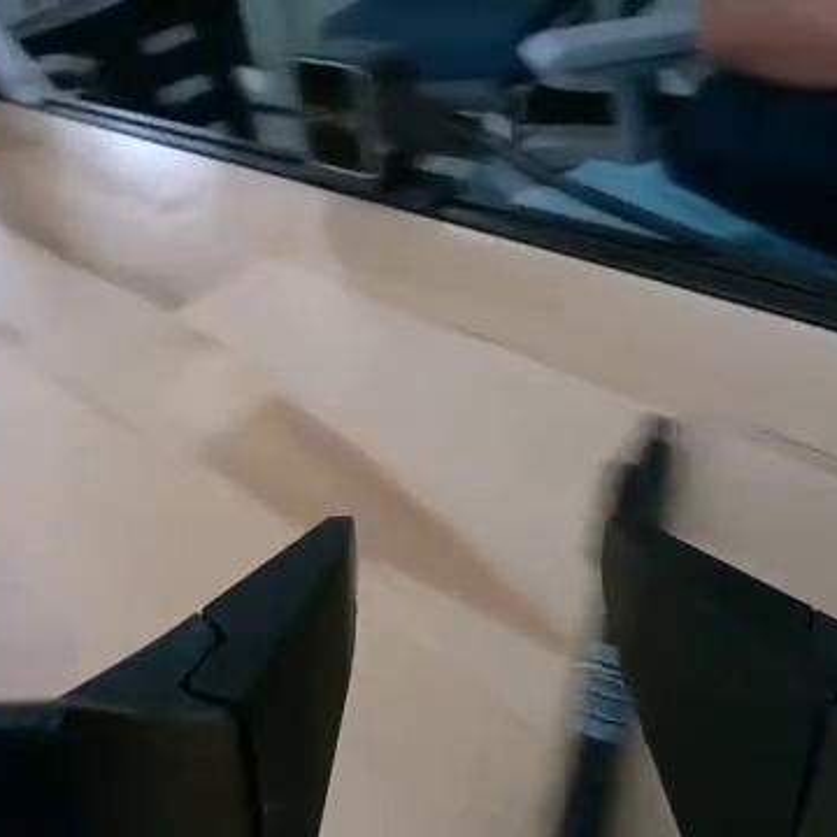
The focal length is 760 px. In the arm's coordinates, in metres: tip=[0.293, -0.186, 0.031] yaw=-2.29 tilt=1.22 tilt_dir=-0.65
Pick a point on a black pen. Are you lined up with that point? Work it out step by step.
Black pen: pixel (603, 700)
Going straight down, the gripper lands at: (525, 727)
Offset right in the picture ≈ 0.015 m
Offset up in the picture ≈ 0.003 m
Picture right, in the arm's axes = (cos(yaw), sin(yaw)) = (cos(-2.29), sin(-2.29)) = (-0.659, -0.752)
Picture up, in the arm's axes = (-sin(yaw), cos(yaw)) = (0.752, -0.659)
Move = offset right * picture right + offset up * picture up = 0.015 * (-0.659, -0.752) + 0.003 * (0.752, -0.659) = (-0.008, -0.013) m
Goal = tip + move = (0.293, -0.186) + (-0.008, -0.013) = (0.285, -0.199) m
Distance to move = sqrt((-0.008)^2 + (-0.013)^2) = 0.015 m
Lined up (within 0.02 m)? 0.015 < 0.02, so yes
